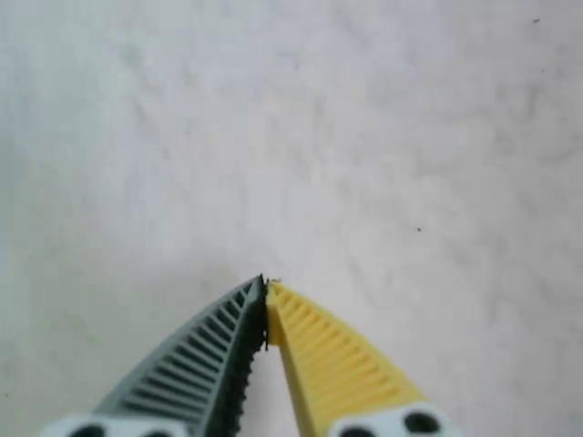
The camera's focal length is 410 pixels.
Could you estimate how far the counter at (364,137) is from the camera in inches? 6.1 inches.
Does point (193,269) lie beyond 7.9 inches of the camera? No.
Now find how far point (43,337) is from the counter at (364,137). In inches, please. 5.3 inches.
